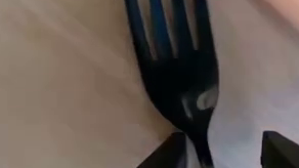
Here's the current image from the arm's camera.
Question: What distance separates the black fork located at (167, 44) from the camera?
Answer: 3.9 inches.

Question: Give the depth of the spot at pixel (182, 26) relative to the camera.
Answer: 3.9 inches.

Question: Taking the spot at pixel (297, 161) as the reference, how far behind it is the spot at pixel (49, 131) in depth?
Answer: 1.0 inches.

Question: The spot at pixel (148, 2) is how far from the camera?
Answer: 3.8 inches.

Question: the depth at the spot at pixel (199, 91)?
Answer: 4.0 inches.

